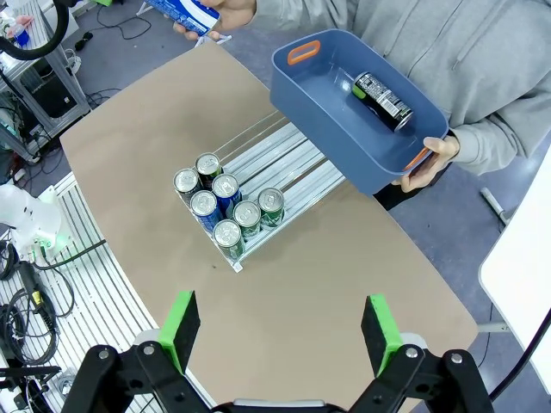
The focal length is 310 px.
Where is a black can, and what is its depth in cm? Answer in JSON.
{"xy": [394, 114], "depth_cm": 48.8}
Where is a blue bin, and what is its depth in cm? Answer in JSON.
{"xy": [316, 69], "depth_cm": 55.6}
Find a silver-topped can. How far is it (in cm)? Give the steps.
Location: (226, 234)
Edges: (218, 245), (241, 234)
Size in pixels = √((241 − 218)² + (245 − 234)²) = 25 px
Real size ≈ 4.7 cm
Distance = focal length × real size ÷ size in pixels = 310 × 4.7 ÷ 25 = 58.3 cm
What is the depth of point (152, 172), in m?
0.752
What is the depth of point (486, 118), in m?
0.504
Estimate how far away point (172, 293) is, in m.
0.661
